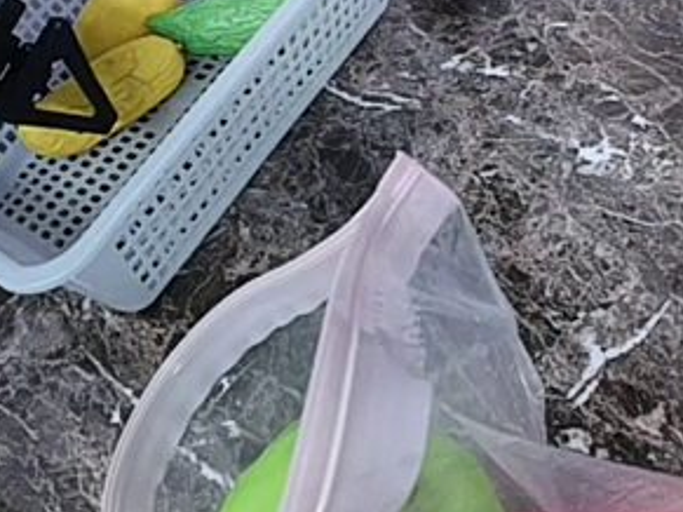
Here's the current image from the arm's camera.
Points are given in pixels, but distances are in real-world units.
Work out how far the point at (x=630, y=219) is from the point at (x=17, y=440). About 14.1 inches.
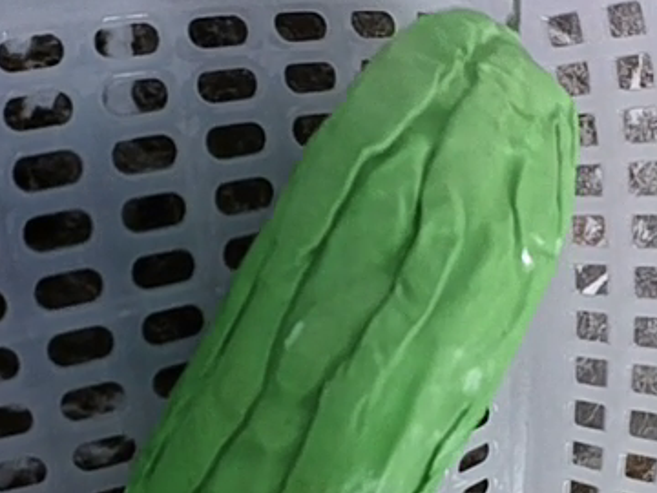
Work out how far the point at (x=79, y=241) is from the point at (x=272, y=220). About 1.4 inches.
